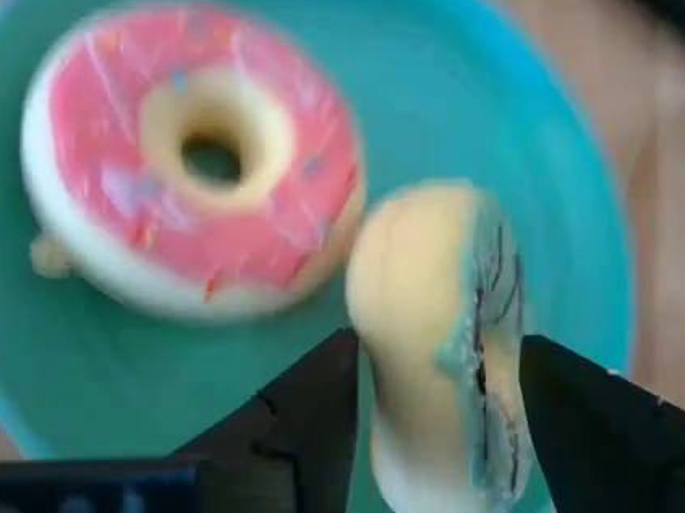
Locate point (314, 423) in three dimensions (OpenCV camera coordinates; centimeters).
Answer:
(-0.3, 2.1, 6.8)

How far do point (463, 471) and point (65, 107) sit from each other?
4.36 inches

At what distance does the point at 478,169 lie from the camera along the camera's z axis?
0.193m

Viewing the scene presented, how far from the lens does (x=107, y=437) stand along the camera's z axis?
119 mm

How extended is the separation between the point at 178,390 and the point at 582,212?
157mm

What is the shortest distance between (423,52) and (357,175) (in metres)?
0.088

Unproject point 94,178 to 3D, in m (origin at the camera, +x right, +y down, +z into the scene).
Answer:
(-0.051, -0.016, 0.116)

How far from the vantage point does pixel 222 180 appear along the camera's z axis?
14.4 centimetres

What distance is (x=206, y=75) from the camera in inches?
5.38

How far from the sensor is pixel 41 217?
119 mm

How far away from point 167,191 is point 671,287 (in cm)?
21.4

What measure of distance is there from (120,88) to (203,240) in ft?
0.129

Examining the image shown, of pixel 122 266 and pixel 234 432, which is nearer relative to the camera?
pixel 234 432

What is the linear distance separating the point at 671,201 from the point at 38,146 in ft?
0.845

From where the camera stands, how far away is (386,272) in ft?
0.337

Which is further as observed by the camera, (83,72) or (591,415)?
(83,72)

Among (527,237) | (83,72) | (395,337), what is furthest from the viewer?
(527,237)

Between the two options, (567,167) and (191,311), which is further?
(567,167)

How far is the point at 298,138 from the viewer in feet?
0.458

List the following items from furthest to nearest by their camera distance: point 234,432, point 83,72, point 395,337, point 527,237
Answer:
point 527,237 → point 83,72 → point 395,337 → point 234,432

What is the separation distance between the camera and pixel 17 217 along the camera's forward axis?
124 millimetres

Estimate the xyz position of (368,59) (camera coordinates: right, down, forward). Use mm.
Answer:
(10, -71, 190)

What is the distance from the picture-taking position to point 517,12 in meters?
0.238
